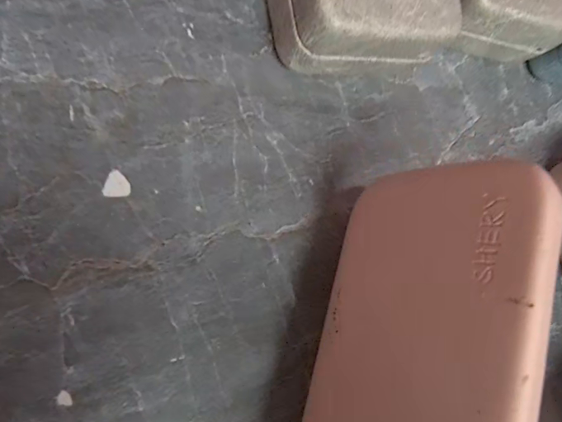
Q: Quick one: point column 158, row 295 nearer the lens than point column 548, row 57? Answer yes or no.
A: yes
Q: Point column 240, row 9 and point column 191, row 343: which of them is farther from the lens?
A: point column 240, row 9
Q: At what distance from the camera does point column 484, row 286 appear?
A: approx. 14.9 cm
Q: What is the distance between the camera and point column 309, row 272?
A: approx. 20.7 cm
